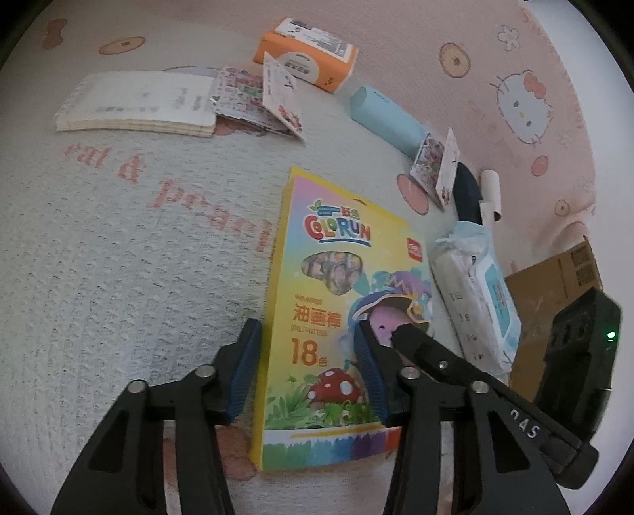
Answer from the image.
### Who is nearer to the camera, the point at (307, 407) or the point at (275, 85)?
point at (307, 407)

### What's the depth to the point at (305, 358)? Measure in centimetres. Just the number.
10.9

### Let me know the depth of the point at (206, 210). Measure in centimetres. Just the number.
12.8

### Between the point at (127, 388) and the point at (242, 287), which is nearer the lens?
point at (127, 388)

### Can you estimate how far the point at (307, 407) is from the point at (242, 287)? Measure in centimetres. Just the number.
6.9

